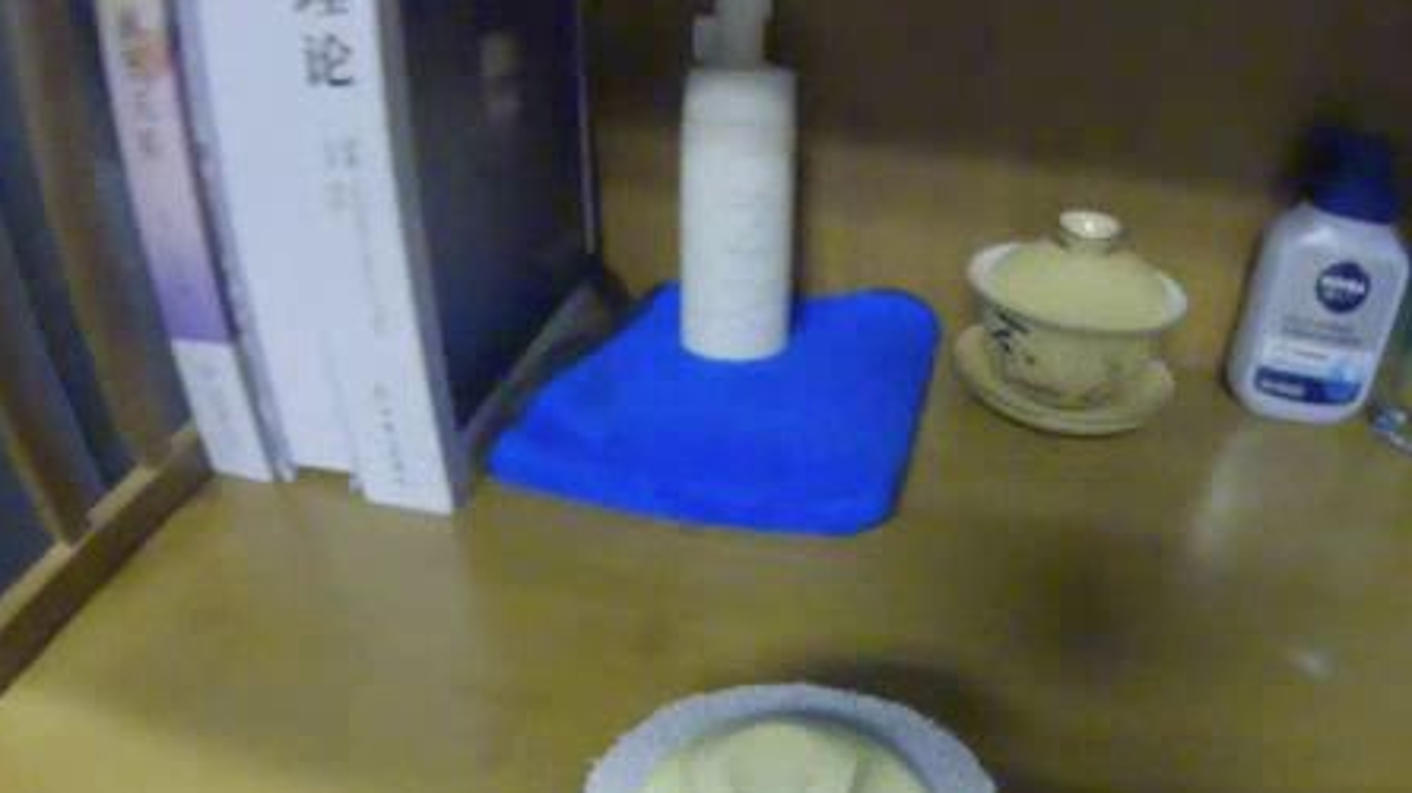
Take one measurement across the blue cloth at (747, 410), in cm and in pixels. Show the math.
True size ~ 13.7 cm
Edges: (529, 404), (919, 415)
Size in the image = sqrt((919 - 529)**2 + (415 - 404)**2) = 390 px
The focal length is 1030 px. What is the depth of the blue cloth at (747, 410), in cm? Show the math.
Depth = focal length * true size / size in the image = 1030 * 13.7 / 390 = 36.2 cm
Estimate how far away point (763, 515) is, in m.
0.329
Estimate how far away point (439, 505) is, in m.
0.332
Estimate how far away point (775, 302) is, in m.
0.398
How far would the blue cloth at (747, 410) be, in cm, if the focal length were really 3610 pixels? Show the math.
Depth = focal length * true size / size in the image = 3610 * 13.7 / 390 = 126.8 cm
